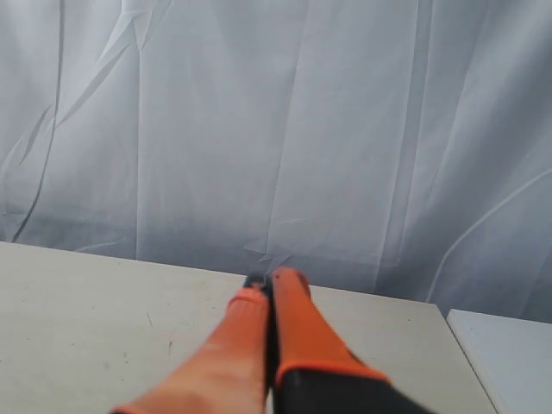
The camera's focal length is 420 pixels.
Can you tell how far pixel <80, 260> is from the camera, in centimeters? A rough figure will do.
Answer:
From where the picture was taken, pixel <80, 260> is about 71cm away.
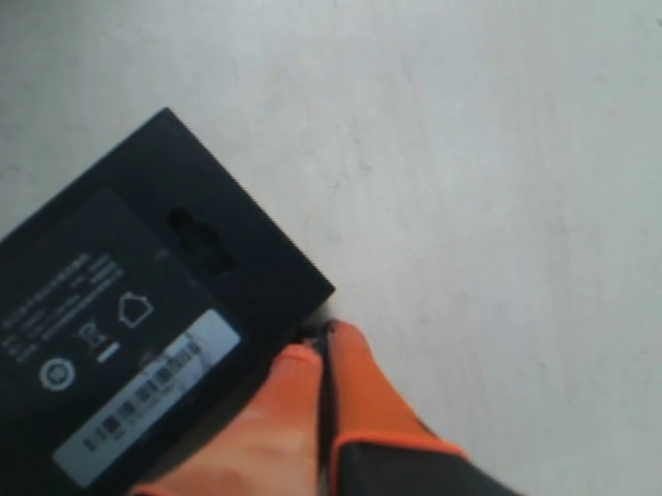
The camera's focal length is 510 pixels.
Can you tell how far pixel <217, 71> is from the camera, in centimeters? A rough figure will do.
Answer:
From where the picture was taken, pixel <217, 71> is about 13cm away.
